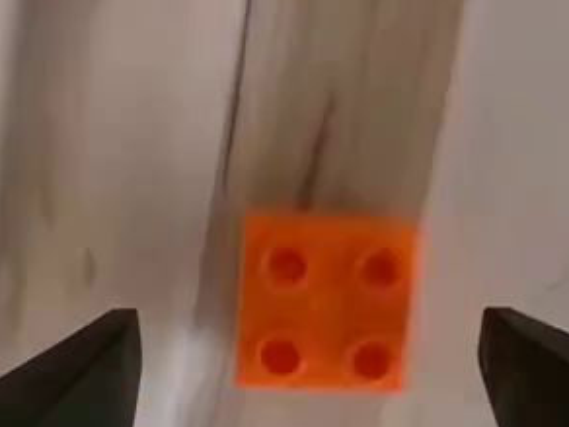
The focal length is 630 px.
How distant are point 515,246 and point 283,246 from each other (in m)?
0.052

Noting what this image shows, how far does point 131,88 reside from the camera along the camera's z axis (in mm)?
122

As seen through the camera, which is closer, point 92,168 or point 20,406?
point 20,406

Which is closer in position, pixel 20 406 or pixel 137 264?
pixel 20 406

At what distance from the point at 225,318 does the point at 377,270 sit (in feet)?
0.112

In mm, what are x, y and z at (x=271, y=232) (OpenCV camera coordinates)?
(-2, 4, 114)

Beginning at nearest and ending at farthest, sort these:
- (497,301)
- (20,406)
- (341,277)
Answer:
1. (20,406)
2. (341,277)
3. (497,301)

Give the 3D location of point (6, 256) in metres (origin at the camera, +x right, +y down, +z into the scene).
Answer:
(-0.055, 0.009, 0.124)

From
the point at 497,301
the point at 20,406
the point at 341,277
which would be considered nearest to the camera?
the point at 20,406

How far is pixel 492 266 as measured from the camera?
0.436ft

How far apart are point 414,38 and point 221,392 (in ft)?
0.267

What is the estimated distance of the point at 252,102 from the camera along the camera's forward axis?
125 millimetres

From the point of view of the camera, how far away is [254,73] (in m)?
0.124

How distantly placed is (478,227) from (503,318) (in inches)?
1.31

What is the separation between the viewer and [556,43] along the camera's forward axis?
5.07 inches

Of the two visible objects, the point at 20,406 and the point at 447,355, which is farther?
the point at 447,355

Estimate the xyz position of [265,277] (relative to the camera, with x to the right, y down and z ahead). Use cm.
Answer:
(-0.3, 1.1, 11.3)

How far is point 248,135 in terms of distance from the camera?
12.5cm

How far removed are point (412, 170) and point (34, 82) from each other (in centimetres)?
7.6

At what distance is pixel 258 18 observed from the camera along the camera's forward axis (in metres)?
0.123

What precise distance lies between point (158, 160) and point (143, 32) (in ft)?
0.081

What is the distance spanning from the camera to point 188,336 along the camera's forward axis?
0.422 ft

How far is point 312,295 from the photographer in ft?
0.372
